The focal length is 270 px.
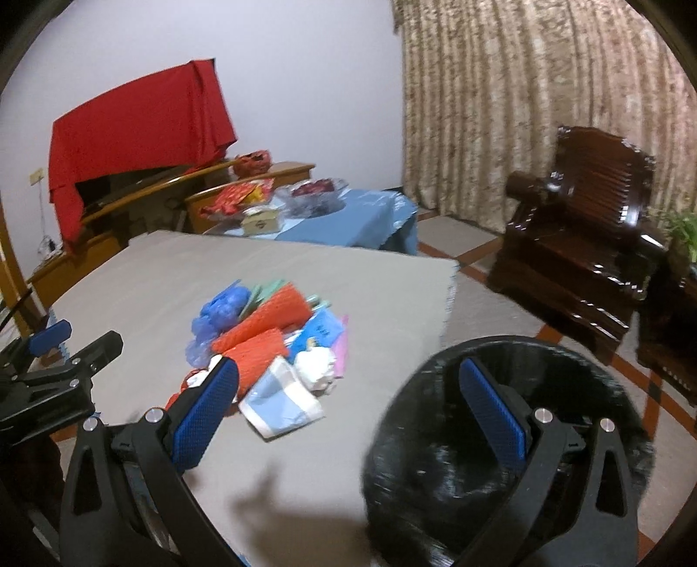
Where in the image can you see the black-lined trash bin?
[500,479]

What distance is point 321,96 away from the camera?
1717mm

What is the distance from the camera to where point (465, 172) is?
6.405ft

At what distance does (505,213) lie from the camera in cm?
180.3

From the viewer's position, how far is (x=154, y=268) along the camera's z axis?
0.659 meters

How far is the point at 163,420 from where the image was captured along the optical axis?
2.43 inches

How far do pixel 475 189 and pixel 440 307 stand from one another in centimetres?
191.7

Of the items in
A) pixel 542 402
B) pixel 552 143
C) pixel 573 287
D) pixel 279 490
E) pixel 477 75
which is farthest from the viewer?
pixel 477 75

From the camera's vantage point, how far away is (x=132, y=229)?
131.6 cm

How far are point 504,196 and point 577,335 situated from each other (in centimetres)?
127.8

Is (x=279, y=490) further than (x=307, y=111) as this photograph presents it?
No

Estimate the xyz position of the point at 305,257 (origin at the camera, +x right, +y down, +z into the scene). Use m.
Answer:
(-0.105, -0.068, 0.621)

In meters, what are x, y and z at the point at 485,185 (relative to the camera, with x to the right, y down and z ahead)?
(1.094, -0.811, 1.849)

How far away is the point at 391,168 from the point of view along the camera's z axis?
7.965 ft

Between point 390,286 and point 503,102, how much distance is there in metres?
1.950

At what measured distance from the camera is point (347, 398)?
1.000 ft

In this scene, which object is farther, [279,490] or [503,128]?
[503,128]

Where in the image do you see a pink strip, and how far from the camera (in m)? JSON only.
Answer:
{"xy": [342, 351], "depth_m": 0.351}

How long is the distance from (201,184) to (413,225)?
1.185m
